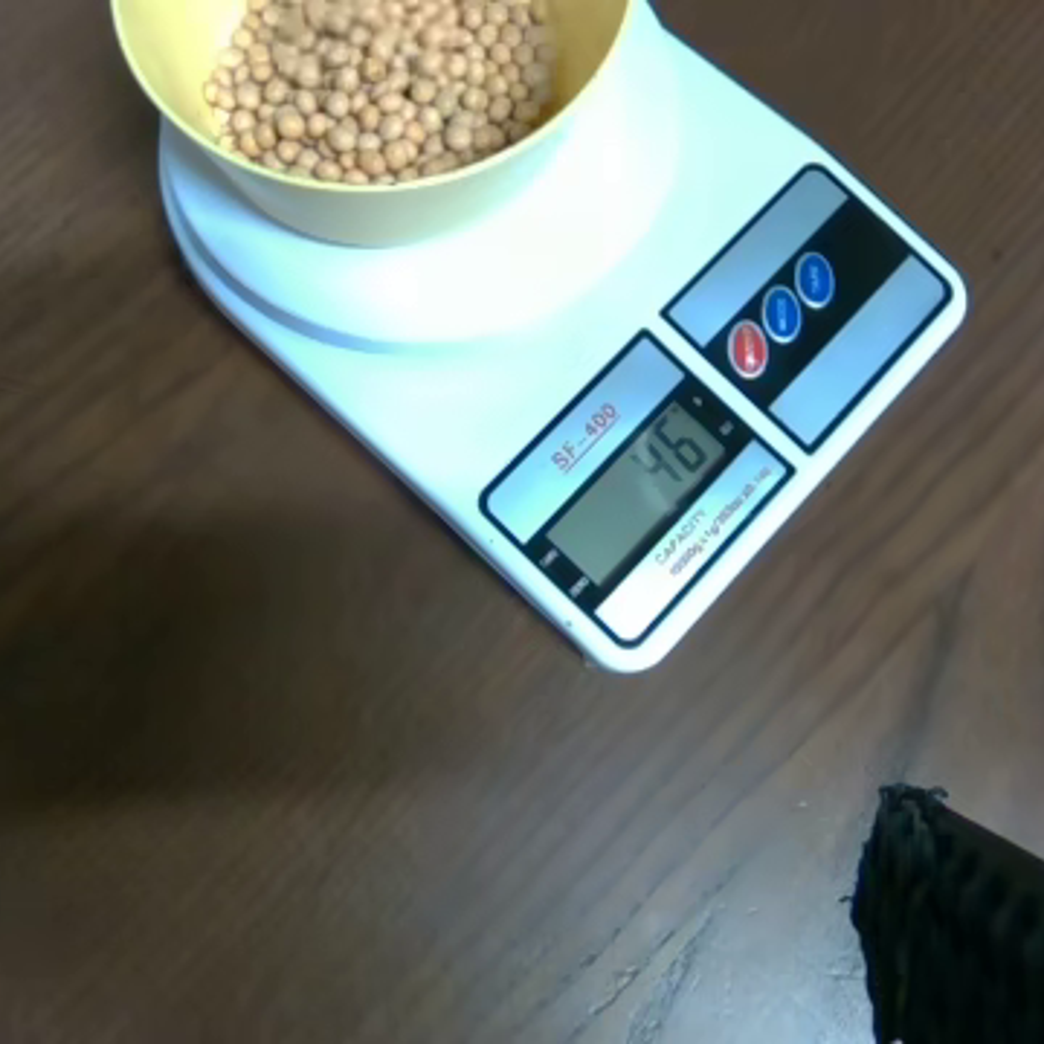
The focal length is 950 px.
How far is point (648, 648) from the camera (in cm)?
23.8
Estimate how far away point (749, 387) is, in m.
0.254
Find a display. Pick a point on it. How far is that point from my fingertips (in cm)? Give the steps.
Where the fingertips would meet: pixel (419, 857), depth: about 9.5 cm
Display: pixel (665, 465), depth: about 24.7 cm
Forward = object depth - fingertip depth = 24.7 - 9.5 = 15.2 cm
Right of the fingertips: about 6.3 cm
Down from the fingertips: about -4.9 cm
Straight-line distance = sqrt(forward^2 + right^2 + down^2) = sqrt(15.2^2 + 6.3^2 + (-4.9)^2) = 17.2 cm
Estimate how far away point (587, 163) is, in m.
0.252
